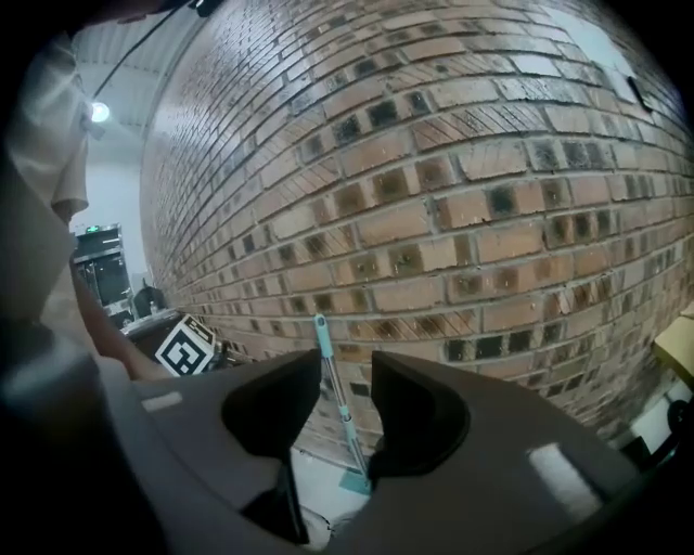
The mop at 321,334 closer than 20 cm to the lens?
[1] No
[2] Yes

1

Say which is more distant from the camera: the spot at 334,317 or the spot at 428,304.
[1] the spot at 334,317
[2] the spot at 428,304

1

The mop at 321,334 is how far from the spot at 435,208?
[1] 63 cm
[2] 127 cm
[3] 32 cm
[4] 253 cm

3

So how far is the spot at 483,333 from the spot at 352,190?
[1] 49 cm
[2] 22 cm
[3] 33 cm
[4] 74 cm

3

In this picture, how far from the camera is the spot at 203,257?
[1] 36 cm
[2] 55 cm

2

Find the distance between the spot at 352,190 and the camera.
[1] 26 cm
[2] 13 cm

1

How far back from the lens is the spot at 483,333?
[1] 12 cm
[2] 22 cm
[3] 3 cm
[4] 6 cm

2

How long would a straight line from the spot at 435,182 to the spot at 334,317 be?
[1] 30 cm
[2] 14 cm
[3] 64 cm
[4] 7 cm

1

